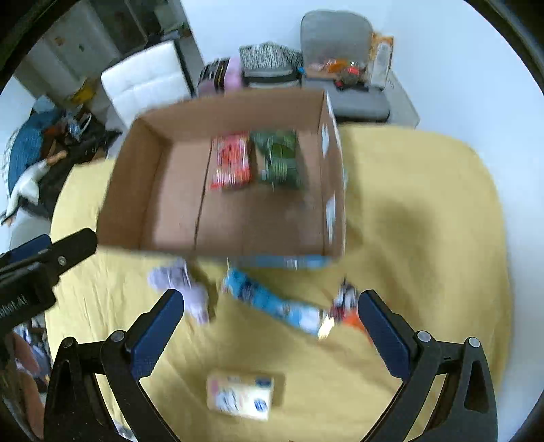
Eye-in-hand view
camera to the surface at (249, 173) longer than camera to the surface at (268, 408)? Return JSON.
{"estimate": true}
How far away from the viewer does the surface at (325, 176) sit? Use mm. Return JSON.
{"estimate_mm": 302}
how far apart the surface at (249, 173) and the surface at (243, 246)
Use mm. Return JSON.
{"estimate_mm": 113}
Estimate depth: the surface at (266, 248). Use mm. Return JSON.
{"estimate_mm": 316}
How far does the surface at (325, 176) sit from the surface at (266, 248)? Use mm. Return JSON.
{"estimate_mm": 140}
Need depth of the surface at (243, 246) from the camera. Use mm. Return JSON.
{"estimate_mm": 319}
